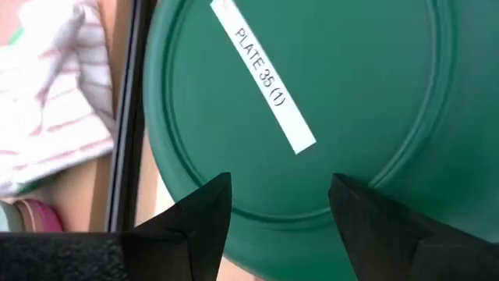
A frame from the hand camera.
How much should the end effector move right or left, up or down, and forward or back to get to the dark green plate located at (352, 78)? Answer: It needs 1.3 inches to the right, 1.7 inches up and 0.7 inches forward.
